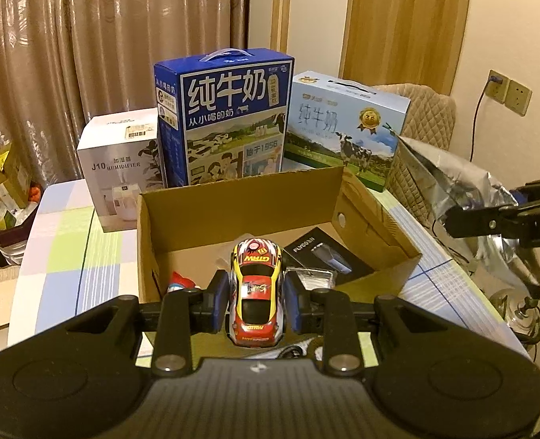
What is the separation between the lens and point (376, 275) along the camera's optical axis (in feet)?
1.04

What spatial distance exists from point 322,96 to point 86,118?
118.5cm

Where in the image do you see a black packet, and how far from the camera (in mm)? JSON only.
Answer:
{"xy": [325, 259], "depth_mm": 440}

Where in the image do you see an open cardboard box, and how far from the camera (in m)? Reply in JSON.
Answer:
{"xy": [238, 200], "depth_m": 0.454}

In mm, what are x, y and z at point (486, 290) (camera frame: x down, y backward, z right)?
(270, -858, 796)

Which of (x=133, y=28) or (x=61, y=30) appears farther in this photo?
(x=133, y=28)

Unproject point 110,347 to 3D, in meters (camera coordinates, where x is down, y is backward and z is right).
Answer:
(0.032, -0.061, -0.039)

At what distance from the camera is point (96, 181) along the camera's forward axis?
42.3cm

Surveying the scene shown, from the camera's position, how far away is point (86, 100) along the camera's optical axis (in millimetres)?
1119

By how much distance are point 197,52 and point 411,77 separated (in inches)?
38.68

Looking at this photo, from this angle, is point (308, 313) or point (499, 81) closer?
point (308, 313)

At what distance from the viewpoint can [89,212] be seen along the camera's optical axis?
53.1 centimetres

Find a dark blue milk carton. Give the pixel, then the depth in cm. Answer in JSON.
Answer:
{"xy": [227, 121], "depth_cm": 45.8}

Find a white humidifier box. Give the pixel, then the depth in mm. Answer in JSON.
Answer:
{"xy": [123, 160], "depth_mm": 416}

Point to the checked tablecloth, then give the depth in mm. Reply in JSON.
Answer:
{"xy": [67, 248], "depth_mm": 455}

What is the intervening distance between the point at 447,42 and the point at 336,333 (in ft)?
3.41

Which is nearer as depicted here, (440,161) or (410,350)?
(410,350)

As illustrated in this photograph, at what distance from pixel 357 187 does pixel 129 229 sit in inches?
16.13

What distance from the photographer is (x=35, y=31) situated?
2.710ft

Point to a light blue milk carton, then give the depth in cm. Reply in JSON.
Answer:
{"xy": [349, 129], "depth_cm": 60.9}

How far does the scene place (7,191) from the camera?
717mm

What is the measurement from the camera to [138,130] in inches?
16.49

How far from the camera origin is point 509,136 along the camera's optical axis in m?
0.68
